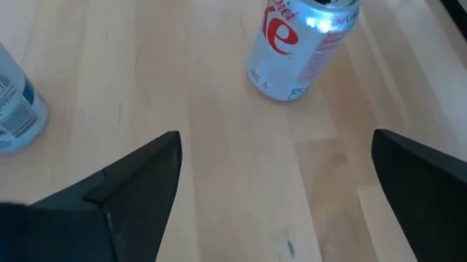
Check whether the silver Diet Coke can seen at (303, 32) lies right of the TCP. Answer yes or no.
Answer: Yes
If we only count the gripper's forward direction, how far is the silver Diet Coke can seen at (303, 32) from the fingertips? Answer in a sentence.
Answer: The fingertips would draw even with the silver Diet Coke can seen at (303, 32) after a forward move of 11.8cm.
